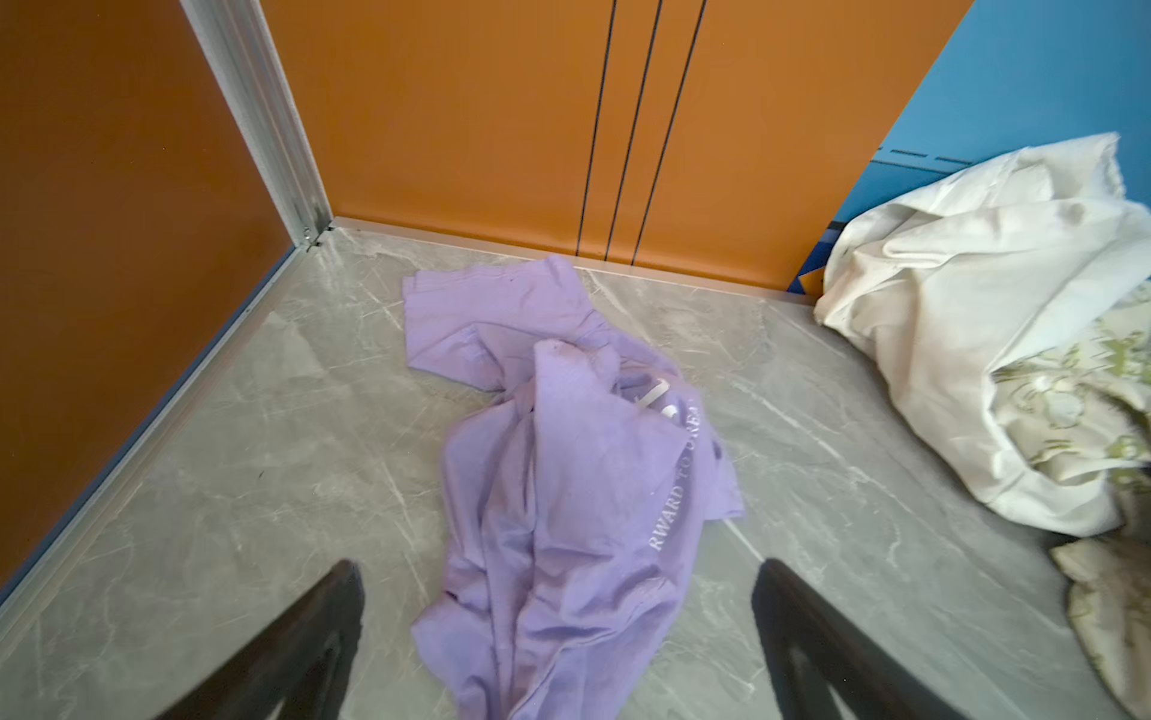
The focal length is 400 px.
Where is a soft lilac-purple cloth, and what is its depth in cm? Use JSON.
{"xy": [589, 473], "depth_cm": 25.3}
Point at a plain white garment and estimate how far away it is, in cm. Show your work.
Pixel: (973, 273)
Edge pixels: (961, 477), (999, 157)
Apparent size = sqrt((999 - 961)^2 + (477 - 157)^2) = 322 px
Physical size ≈ 27.3 cm
Depth = focal length * physical size / apparent size = 400 * 27.3 / 322 = 33.9 cm
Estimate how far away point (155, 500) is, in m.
0.282
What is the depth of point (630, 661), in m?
0.247
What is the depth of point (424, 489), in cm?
30.6
